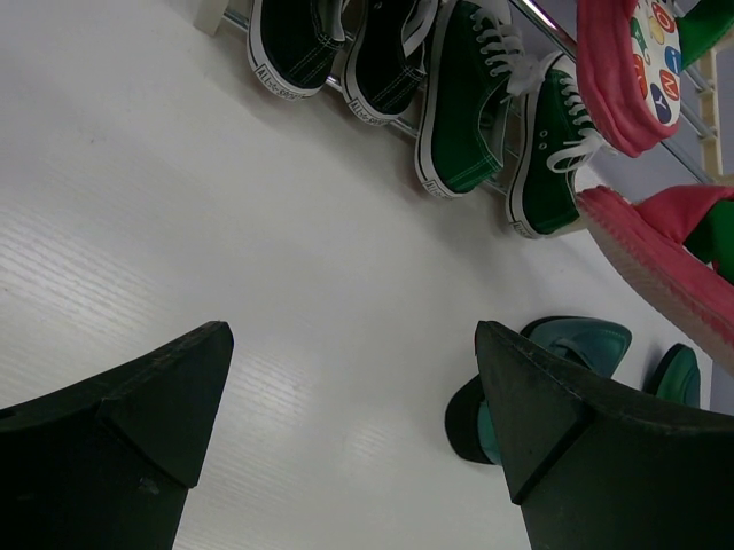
**Question:** Determine whether the spot at pixel (385,402) or the spot at pixel (159,99) is closer to the camera.
**Answer:** The spot at pixel (159,99)

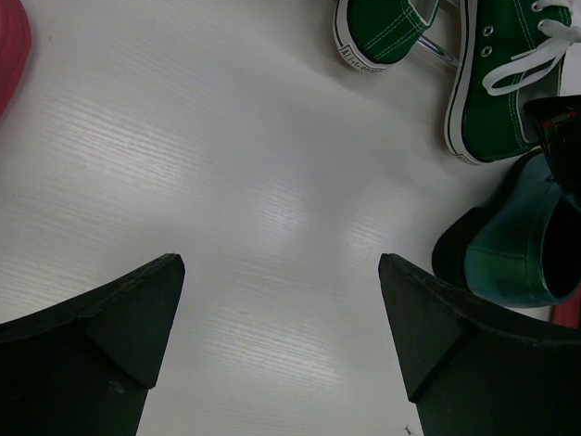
**Question:** Determine whether the spot at pixel (134,243) or the spot at pixel (15,410) is closer to the camera.
**Answer:** The spot at pixel (15,410)

